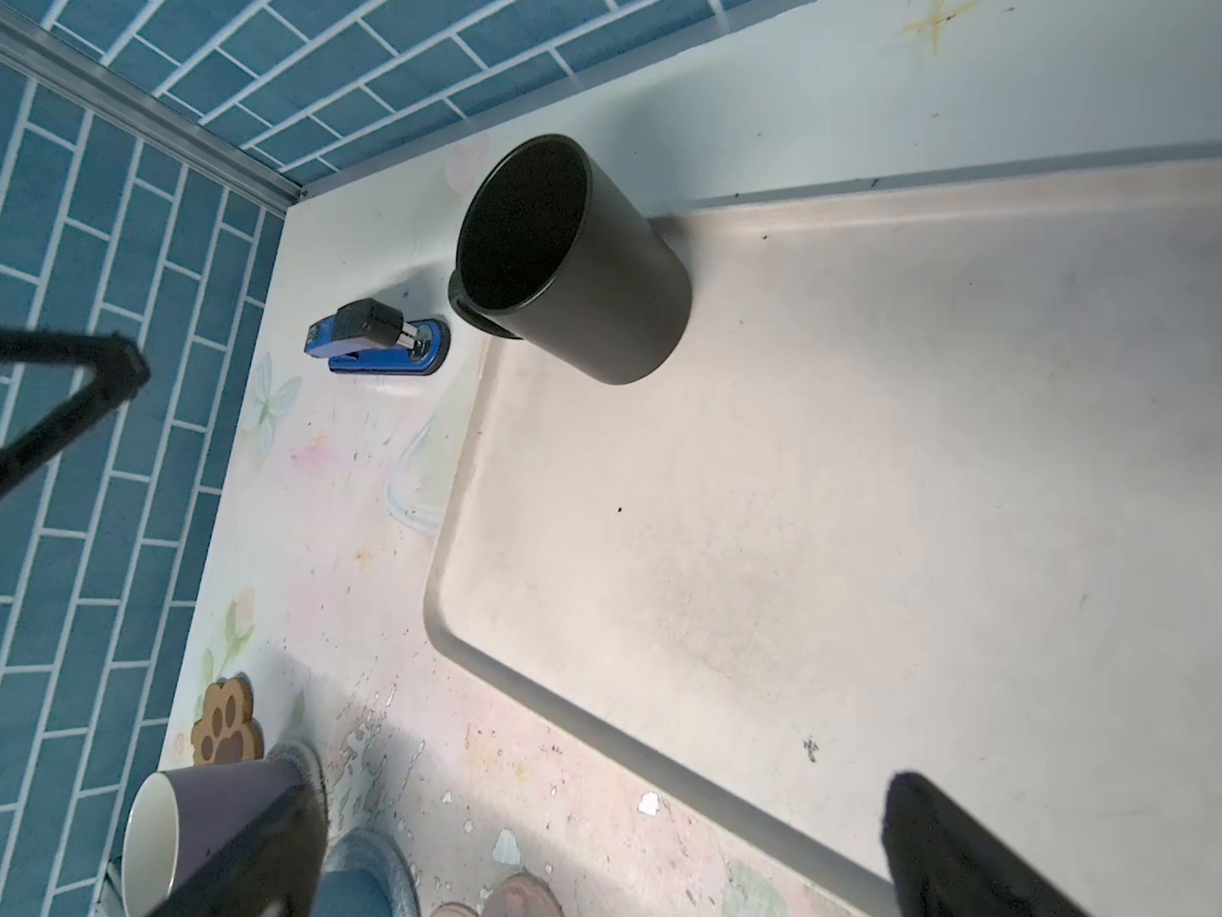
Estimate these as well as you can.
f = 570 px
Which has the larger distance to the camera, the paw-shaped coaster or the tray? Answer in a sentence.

The paw-shaped coaster is further away.

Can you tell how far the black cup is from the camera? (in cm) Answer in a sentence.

That's 24.3 cm.

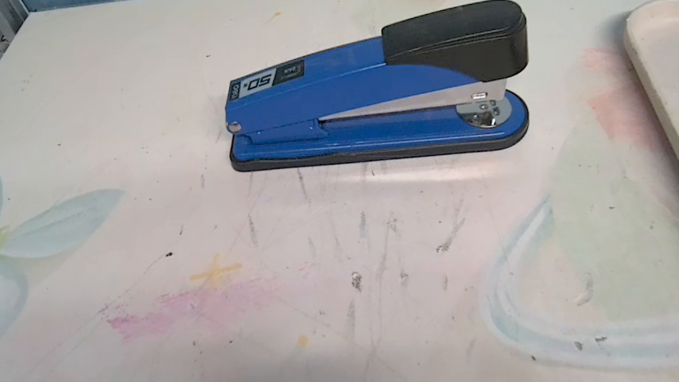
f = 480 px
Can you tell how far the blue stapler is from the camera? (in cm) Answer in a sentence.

That's 22.5 cm.

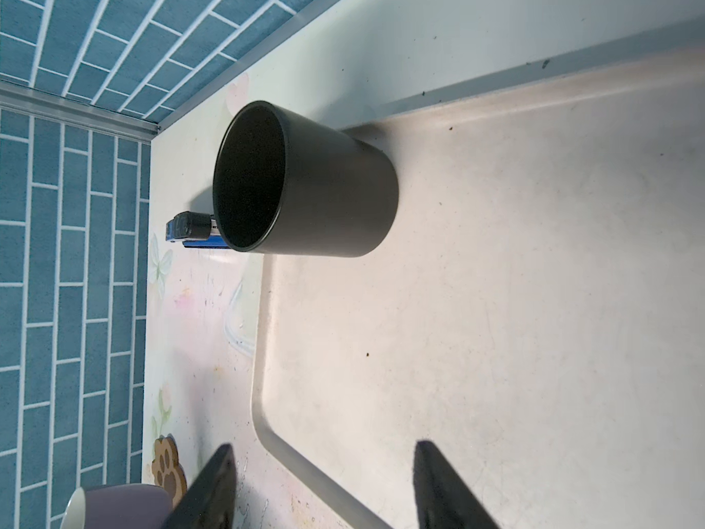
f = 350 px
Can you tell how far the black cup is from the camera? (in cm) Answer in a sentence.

That's 18.1 cm.

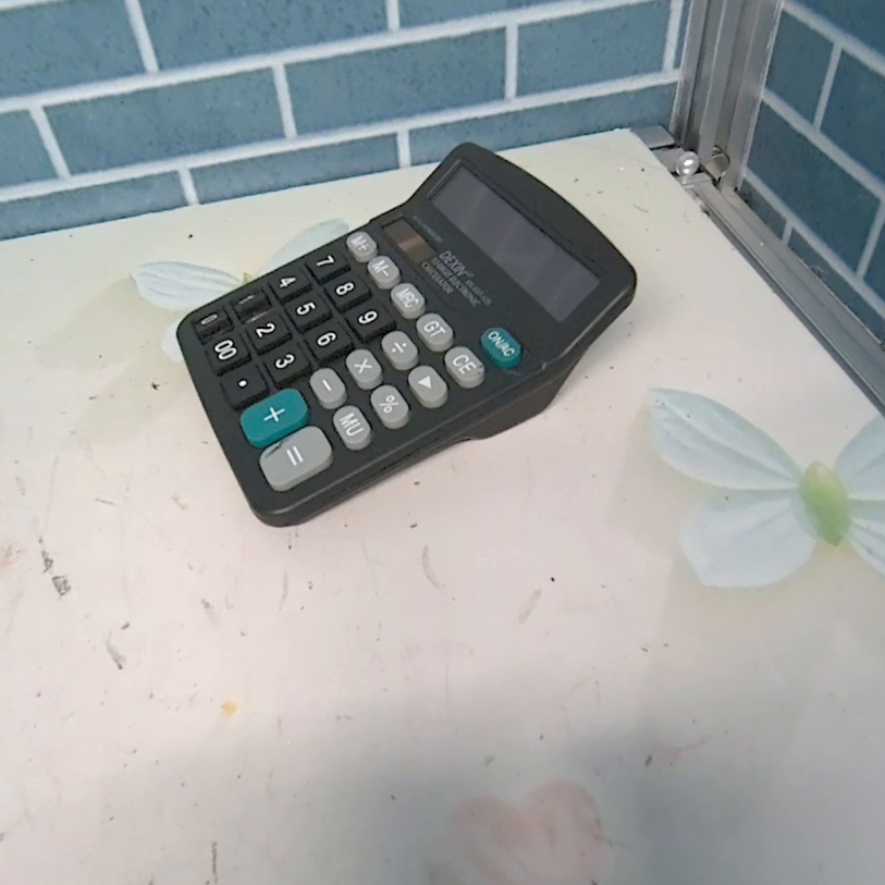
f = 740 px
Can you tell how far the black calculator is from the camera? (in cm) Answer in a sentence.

That's 26.1 cm.

